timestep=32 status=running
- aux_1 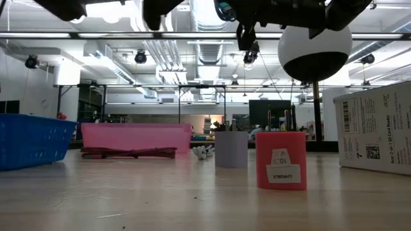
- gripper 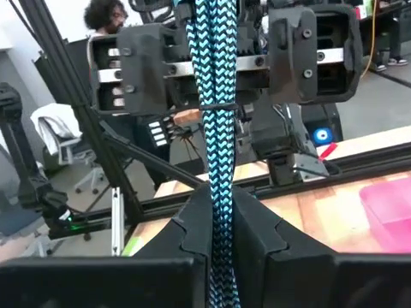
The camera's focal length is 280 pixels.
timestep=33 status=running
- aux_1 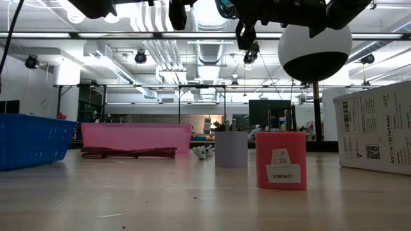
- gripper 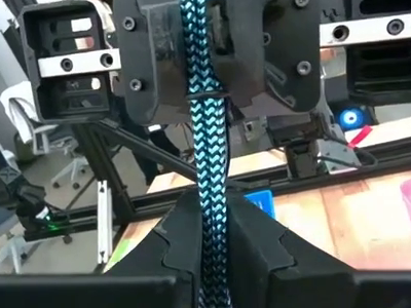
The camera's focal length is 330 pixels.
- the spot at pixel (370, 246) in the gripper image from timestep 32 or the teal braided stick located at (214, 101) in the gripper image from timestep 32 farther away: the spot at pixel (370, 246) in the gripper image from timestep 32
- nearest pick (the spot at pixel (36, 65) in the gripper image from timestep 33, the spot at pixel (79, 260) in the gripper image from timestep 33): the spot at pixel (36, 65) in the gripper image from timestep 33
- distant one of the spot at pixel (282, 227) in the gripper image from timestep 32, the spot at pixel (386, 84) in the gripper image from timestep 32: the spot at pixel (386, 84) in the gripper image from timestep 32
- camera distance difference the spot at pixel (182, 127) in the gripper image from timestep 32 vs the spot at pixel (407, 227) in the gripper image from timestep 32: 1.258 metres
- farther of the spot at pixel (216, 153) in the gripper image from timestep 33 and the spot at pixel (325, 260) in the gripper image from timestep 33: the spot at pixel (216, 153) in the gripper image from timestep 33
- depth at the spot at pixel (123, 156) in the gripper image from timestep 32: 0.618 metres
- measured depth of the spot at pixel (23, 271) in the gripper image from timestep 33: 2.240 metres
